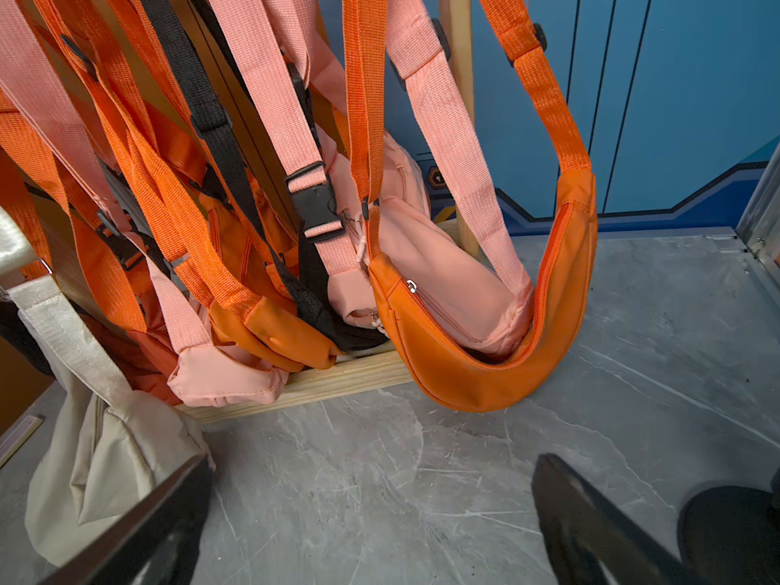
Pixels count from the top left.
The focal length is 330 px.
Question: in the picture, is the orange bag seen at (472,384) down or up relative to the black slider buckle seen at (316,204)?
Answer: down

Question: The black slider buckle seen at (316,204) is the target. Which way does the orange bag seen at (472,384) have to move in the image to reach it, right or left?
Answer: left

